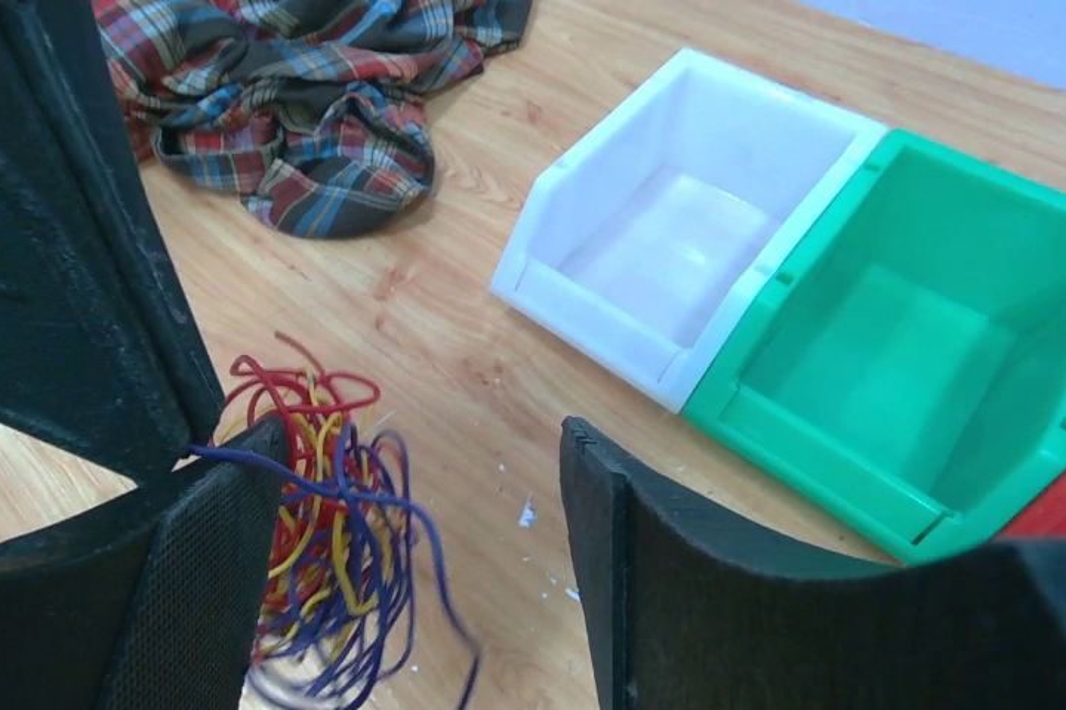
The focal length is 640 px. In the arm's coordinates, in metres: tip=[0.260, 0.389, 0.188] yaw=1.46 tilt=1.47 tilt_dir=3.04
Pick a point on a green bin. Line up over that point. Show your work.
Green bin: pixel (889, 388)
Spot straight below the gripper: (468, 607)
Gap right in the picture ≈ 0.222 m
Gap up in the picture ≈ 0.103 m
Picture right, in the arm's axes = (cos(yaw), sin(yaw)) = (cos(1.46), sin(1.46)) = (0.111, 0.994)
Picture up, in the arm's axes = (-sin(yaw), cos(yaw)) = (-0.994, 0.111)
Move = gap right × picture right + gap up × picture up = 0.222 × (0.111, 0.994) + 0.103 × (-0.994, 0.111) = (-0.078, 0.232) m
New position = tip + move = (0.260, 0.389) + (-0.078, 0.232) = (0.182, 0.621) m
Distance to move = √((-0.078)² + 0.232²) = 0.245 m
Already lined up (within 0.02 m)? 0.245 ≥ 0.02, so no
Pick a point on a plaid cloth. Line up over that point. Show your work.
Plaid cloth: pixel (270, 88)
Spot straight below the gripper: (468, 607)
Gap right in the picture ≈ -0.121 m
Gap up in the picture ≈ 0.307 m
Picture right, in the arm's axes = (cos(yaw), sin(yaw)) = (cos(1.46), sin(1.46)) = (0.111, 0.994)
Picture up, in the arm's axes = (-sin(yaw), cos(yaw)) = (-0.994, 0.111)
Move = gap right × picture right + gap up × picture up = -0.121 × (0.111, 0.994) + 0.307 × (-0.994, 0.111) = (-0.319, -0.086) m
New position = tip + move = (0.260, 0.389) + (-0.319, -0.086) = (-0.059, 0.303) m
Distance to move = √((-0.319)² + (-0.086)²) = 0.330 m
Already lined up (within 0.02 m)? 0.330 ≥ 0.02, so no
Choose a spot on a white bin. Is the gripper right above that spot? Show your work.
White bin: pixel (675, 206)
Spot straight below the gripper: (468, 607)
Gap right in the picture ≈ 0.137 m
Gap up in the picture ≈ 0.240 m
Picture right, in the arm's axes = (cos(yaw), sin(yaw)) = (cos(1.46), sin(1.46)) = (0.111, 0.994)
Picture up, in the arm's axes = (-sin(yaw), cos(yaw)) = (-0.994, 0.111)
Move = gap right × picture right + gap up × picture up = 0.137 × (0.111, 0.994) + 0.240 × (-0.994, 0.111) = (-0.223, 0.163) m
New position = tip + move = (0.260, 0.389) + (-0.223, 0.163) = (0.037, 0.552) m
Distance to move = √((-0.223)² + 0.163²) = 0.276 m
Lined up (within 0.02 m)? 0.276 ≥ 0.02, so no
